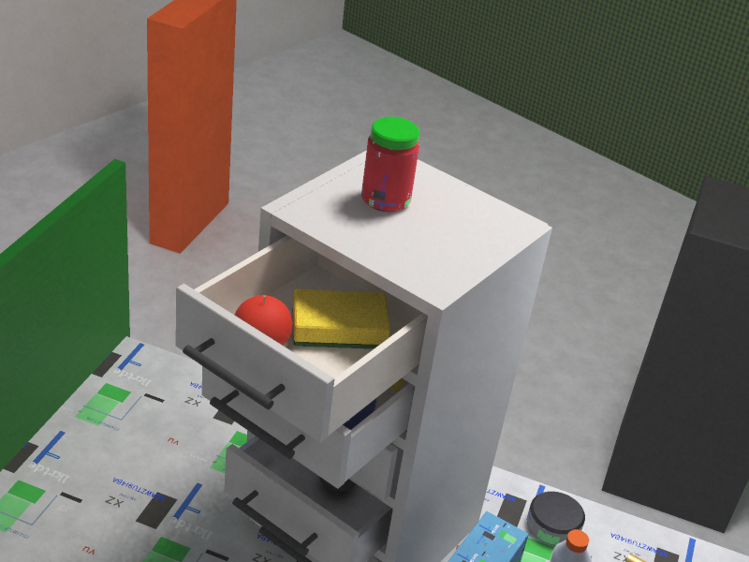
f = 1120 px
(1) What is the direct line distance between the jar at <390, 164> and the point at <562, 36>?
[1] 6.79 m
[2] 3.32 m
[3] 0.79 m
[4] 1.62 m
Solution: 2
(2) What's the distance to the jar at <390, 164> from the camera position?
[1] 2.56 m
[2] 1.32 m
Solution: 2
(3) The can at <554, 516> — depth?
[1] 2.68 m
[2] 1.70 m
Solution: 2
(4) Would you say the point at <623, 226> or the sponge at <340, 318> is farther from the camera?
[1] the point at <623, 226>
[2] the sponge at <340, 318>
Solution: 1
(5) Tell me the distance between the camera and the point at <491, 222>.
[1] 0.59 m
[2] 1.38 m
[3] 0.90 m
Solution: 2
